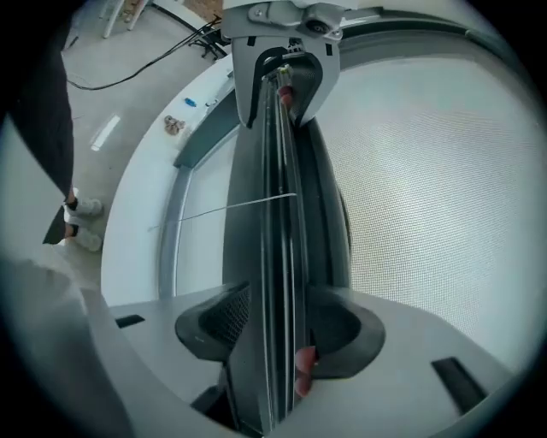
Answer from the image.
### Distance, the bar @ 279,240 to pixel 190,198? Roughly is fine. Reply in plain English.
The distance is about 0.67m.

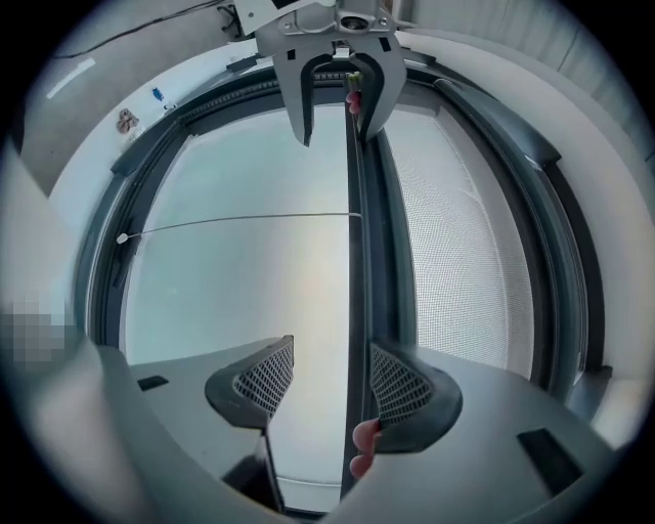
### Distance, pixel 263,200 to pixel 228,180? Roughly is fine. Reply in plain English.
The distance is about 0.11m.

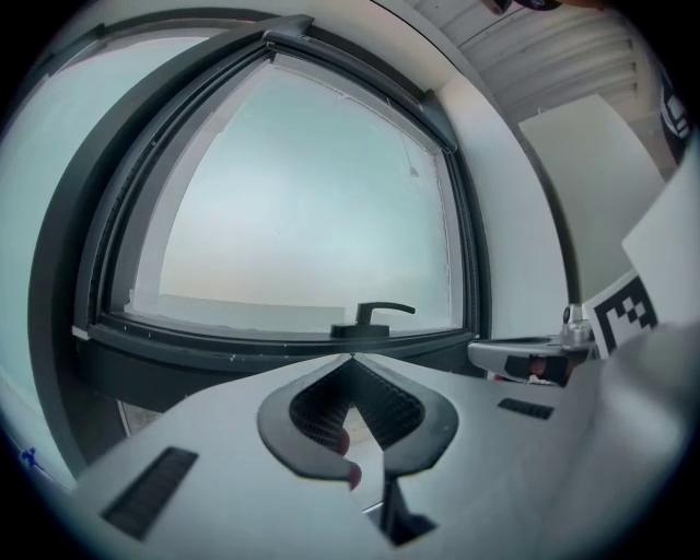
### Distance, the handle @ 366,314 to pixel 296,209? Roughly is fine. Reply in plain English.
The distance is about 0.23m.

